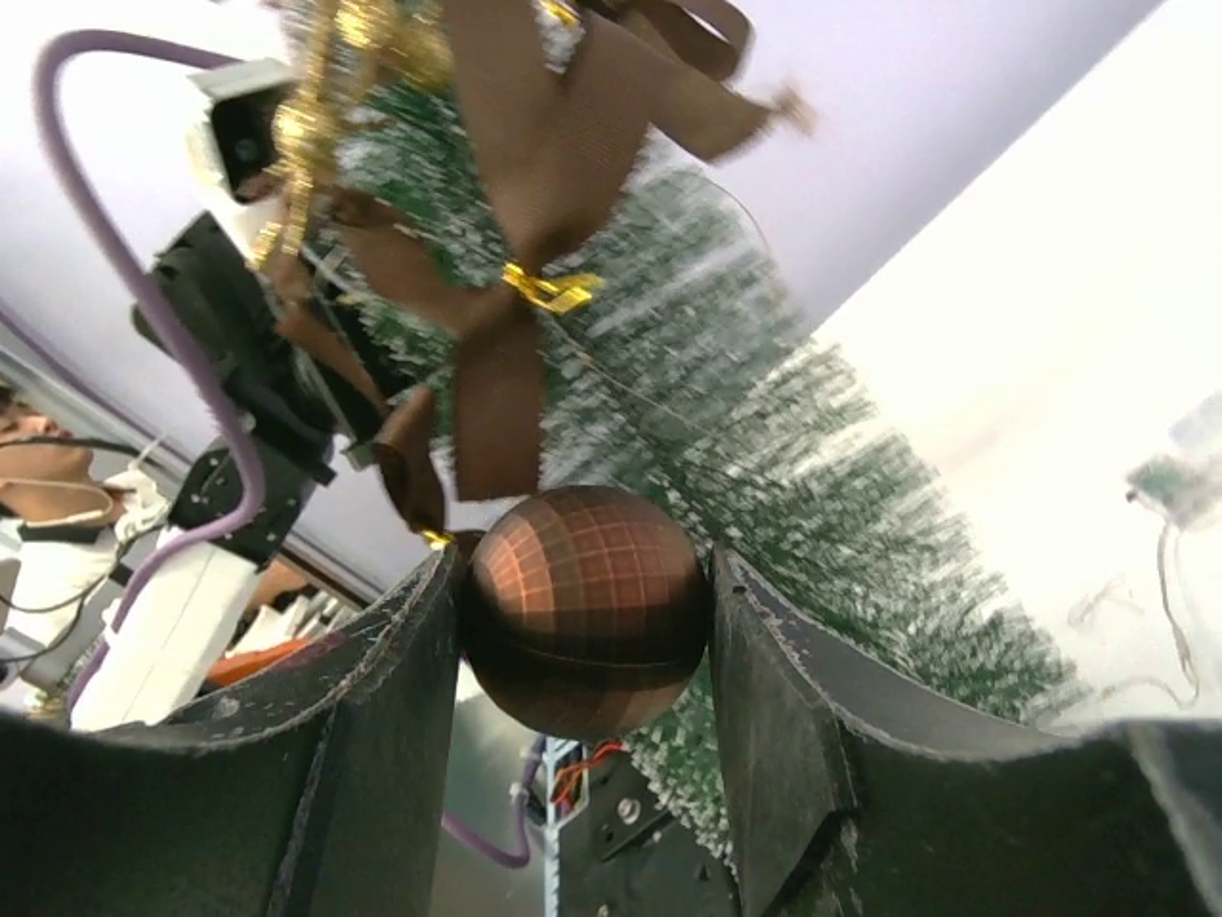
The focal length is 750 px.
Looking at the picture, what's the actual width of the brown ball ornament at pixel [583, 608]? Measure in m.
0.045 meters
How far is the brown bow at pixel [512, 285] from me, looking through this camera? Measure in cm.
15.1 centimeters
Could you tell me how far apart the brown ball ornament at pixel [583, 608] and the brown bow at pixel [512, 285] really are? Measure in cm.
6.8 centimeters
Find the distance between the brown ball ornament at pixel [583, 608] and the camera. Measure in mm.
122 millimeters
